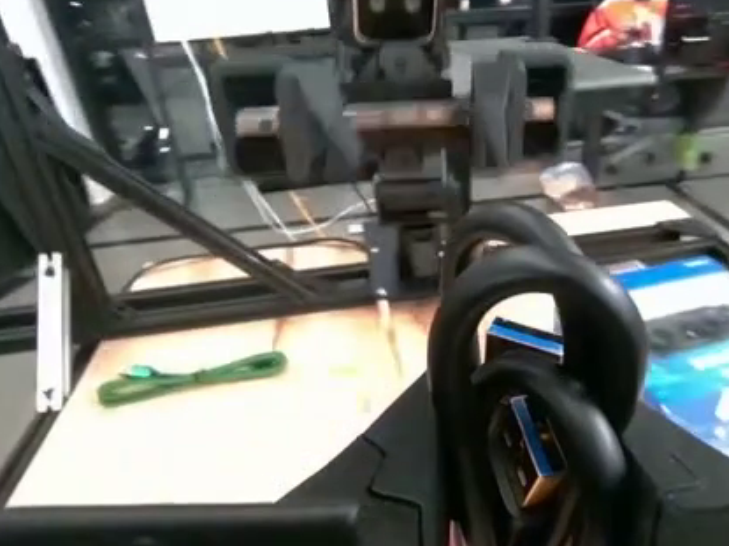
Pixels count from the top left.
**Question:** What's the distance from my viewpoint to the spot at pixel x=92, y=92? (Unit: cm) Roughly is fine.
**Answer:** 343cm

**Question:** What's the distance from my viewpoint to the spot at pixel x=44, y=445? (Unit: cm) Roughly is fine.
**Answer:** 51cm

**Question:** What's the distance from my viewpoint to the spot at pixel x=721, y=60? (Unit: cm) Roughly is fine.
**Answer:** 193cm

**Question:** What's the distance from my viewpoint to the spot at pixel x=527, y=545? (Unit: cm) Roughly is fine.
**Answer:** 8cm

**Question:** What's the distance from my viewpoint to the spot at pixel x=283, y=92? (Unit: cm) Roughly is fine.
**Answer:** 26cm

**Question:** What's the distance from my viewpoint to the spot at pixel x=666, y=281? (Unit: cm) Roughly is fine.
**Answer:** 50cm

